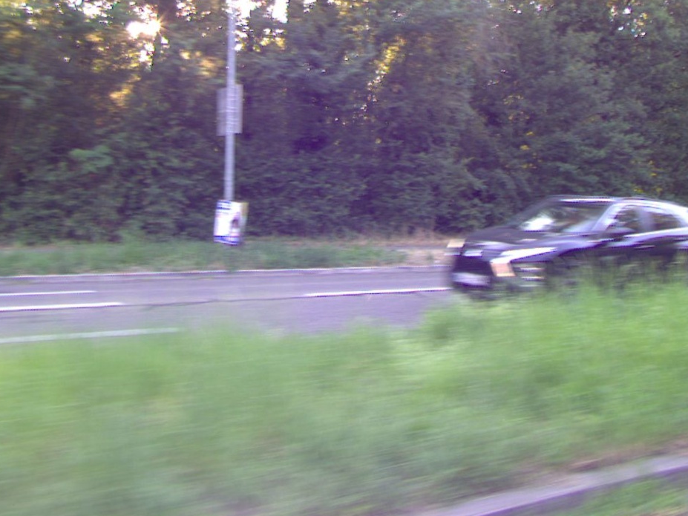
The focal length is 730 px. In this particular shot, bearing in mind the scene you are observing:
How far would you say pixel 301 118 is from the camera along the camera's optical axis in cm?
2049

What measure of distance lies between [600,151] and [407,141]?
776 centimetres

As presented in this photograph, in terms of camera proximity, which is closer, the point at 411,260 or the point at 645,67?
the point at 411,260

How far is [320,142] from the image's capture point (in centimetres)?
2115

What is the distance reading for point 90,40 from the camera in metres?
17.6

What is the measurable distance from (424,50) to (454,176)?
6125 millimetres

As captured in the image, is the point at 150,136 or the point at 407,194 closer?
the point at 150,136

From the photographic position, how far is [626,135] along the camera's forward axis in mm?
26702

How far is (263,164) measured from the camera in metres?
20.7

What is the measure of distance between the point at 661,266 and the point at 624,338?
244 centimetres

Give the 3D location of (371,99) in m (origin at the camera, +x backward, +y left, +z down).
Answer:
(-20.95, -0.77, -4.42)

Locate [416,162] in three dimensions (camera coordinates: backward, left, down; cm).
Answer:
(-2338, -231, -294)

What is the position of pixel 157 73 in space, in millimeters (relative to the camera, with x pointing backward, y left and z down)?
(-17191, 4513, -4264)

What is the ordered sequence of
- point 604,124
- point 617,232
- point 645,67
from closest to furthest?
1. point 617,232
2. point 645,67
3. point 604,124

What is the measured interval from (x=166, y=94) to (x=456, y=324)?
1327 cm

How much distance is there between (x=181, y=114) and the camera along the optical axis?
61.8 ft

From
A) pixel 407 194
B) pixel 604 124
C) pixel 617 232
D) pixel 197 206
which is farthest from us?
pixel 604 124

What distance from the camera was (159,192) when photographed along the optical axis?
18.4 metres

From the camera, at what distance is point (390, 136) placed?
22.2m

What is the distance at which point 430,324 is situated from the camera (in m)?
6.38

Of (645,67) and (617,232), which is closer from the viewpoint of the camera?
(617,232)

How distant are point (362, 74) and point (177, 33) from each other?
4968 mm

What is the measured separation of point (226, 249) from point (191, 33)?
6202 mm
